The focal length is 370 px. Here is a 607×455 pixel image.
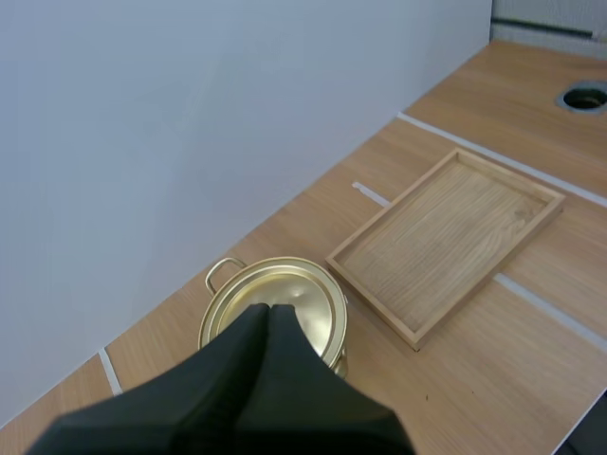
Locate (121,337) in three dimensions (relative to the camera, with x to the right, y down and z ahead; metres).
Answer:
(-0.274, 0.162, 0.532)

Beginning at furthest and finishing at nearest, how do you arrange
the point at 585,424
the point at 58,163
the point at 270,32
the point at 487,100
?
the point at 487,100, the point at 270,32, the point at 58,163, the point at 585,424

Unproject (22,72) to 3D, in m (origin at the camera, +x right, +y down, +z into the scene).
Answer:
(-0.248, -0.133, 0.314)

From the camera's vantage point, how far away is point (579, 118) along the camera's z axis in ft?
1.752

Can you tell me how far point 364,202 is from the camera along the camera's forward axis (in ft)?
1.827

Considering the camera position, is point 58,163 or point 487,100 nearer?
point 58,163

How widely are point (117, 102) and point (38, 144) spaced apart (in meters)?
0.083

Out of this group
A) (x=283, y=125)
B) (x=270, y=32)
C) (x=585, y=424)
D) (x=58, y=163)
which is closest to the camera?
(x=585, y=424)

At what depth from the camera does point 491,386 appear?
0.365 meters

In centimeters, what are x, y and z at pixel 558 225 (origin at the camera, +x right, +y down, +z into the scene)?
(30.3, -0.2, 44.6)

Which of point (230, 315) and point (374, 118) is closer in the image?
point (230, 315)

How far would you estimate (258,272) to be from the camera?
44.2cm

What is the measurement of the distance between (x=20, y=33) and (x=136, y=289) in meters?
0.325

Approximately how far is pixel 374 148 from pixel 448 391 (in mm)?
391

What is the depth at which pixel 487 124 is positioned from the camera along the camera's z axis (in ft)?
1.907

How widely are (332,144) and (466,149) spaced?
0.676 ft

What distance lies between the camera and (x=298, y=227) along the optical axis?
22.20 inches

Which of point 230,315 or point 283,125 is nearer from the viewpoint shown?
point 230,315

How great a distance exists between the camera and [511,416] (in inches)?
13.57

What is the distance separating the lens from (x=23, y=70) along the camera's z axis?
314 millimetres

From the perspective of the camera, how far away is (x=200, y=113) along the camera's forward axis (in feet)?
1.422

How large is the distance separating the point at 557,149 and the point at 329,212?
334 millimetres

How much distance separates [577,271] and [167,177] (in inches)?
19.21
